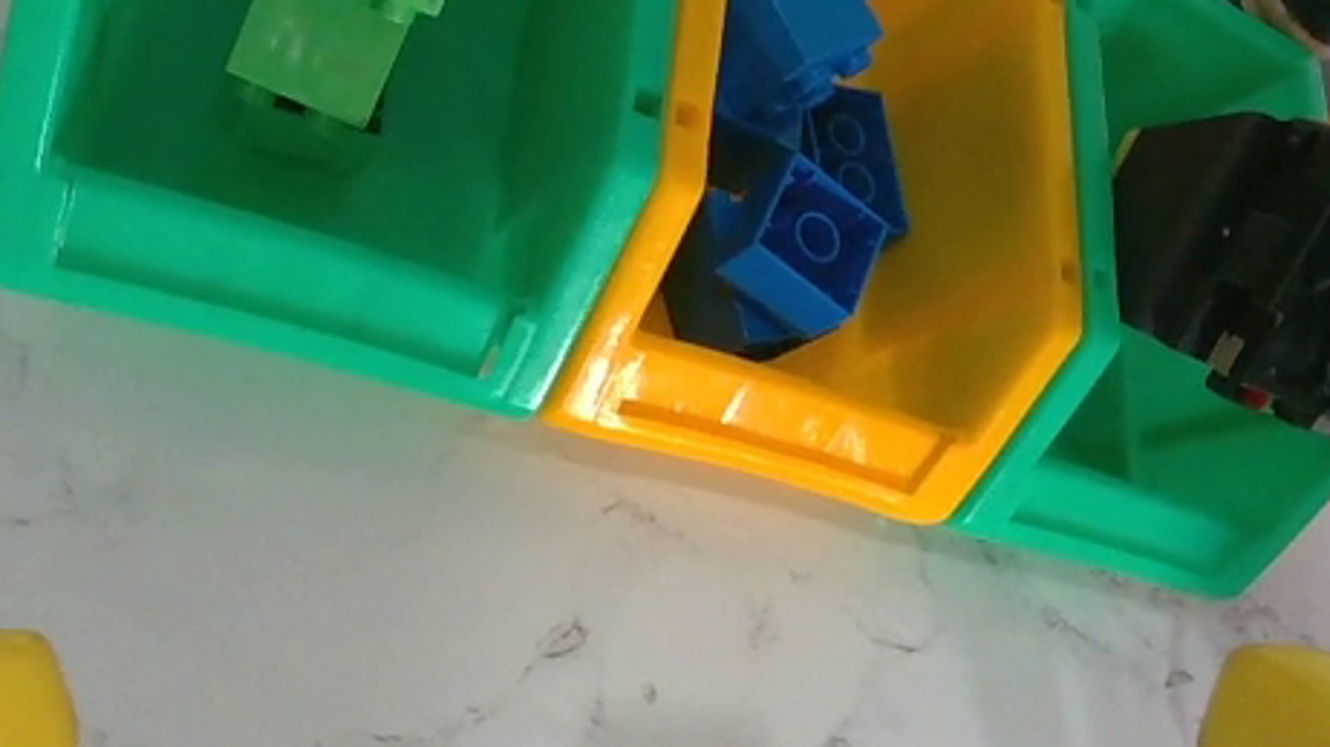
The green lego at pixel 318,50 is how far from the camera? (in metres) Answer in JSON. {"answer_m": 0.238}
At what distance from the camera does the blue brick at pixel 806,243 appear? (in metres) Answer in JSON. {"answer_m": 0.286}
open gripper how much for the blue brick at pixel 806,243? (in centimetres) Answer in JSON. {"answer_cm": 3.9}
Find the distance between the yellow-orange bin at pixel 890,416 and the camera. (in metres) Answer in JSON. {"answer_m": 0.287}
